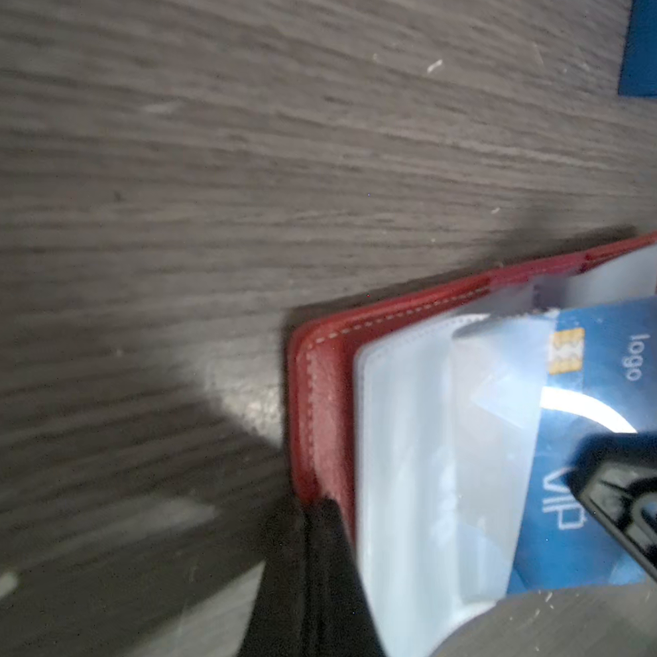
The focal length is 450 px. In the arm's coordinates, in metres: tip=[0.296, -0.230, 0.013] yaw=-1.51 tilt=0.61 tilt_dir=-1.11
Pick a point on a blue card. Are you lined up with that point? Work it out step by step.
Blue card: at (618, 368)
Spot straight below the gripper: (289, 526)
Offset right in the image: about 0.072 m
Offset up in the image: about 0.028 m
Image right, in the arm's axes = (cos(yaw), sin(yaw)) = (cos(-1.51), sin(-1.51)) = (0.061, -0.998)
Image up, in the arm's axes = (-sin(yaw), cos(yaw)) = (0.998, 0.061)
Move = offset right * image right + offset up * image up = 0.072 * (0.061, -0.998) + 0.028 * (0.998, 0.061) = (0.032, -0.070) m
Target = tip + move = (0.296, -0.230) + (0.032, -0.070) = (0.328, -0.300) m
Length of the move = sqrt(0.032^2 + (-0.070)^2) = 0.077 m
Lined up (within 0.02 m)? 0.077 >= 0.02, so no
